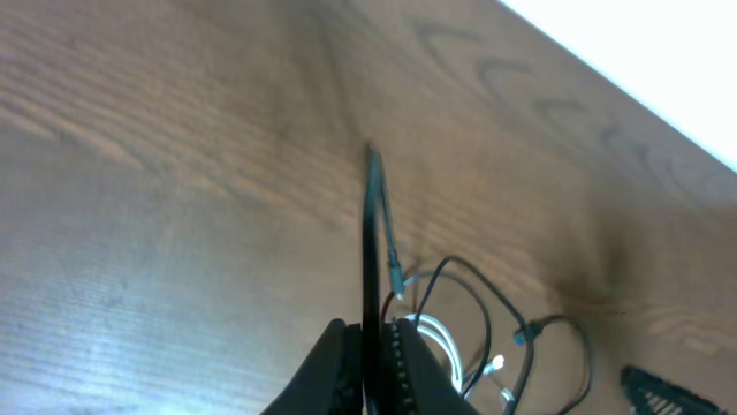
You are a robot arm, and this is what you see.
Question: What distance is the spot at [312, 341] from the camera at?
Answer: 35.8 cm.

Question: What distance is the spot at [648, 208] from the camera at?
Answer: 60.3 cm.

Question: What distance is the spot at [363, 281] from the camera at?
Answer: 38.2 cm.

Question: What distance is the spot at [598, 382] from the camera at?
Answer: 53.2 cm.

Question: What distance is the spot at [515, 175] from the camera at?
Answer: 47.9 cm.

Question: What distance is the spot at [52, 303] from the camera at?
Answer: 27.6 cm.

